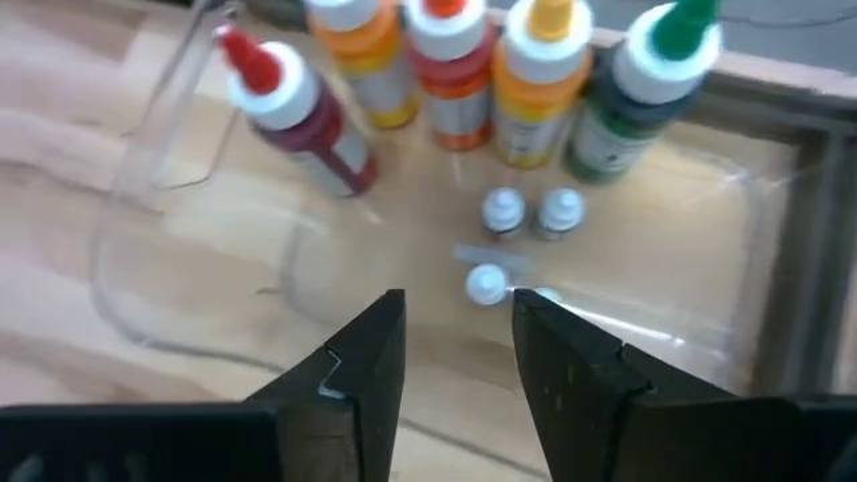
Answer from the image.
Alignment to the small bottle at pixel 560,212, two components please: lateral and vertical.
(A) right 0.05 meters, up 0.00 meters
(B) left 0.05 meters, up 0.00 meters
A
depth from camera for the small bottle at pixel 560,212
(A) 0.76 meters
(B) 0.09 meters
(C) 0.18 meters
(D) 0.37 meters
C
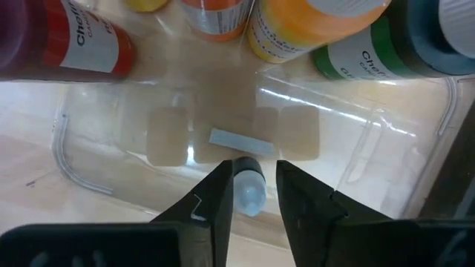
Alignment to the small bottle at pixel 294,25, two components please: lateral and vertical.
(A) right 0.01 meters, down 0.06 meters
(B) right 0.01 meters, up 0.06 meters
B
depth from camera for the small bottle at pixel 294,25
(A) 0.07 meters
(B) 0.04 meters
A
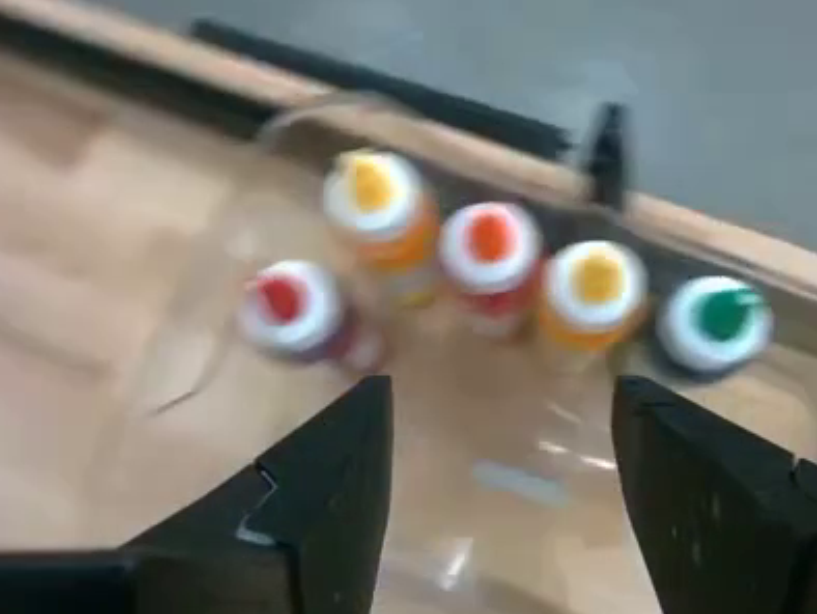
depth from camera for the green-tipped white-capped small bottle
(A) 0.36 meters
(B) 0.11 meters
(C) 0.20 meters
C
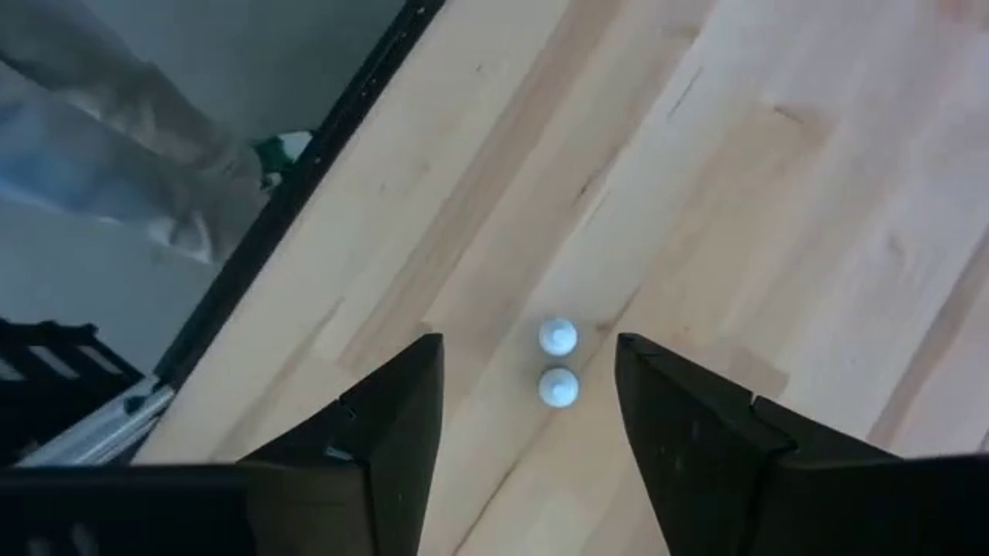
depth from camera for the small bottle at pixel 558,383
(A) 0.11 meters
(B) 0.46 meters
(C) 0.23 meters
C
